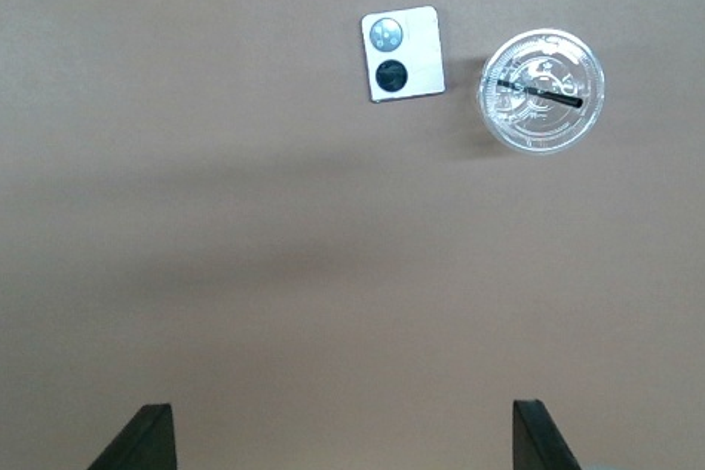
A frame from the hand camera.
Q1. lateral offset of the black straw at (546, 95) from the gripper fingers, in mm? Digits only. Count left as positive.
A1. -142

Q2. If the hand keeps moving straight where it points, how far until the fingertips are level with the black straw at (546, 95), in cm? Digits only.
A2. 29.8

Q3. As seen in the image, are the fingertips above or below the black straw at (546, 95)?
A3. below

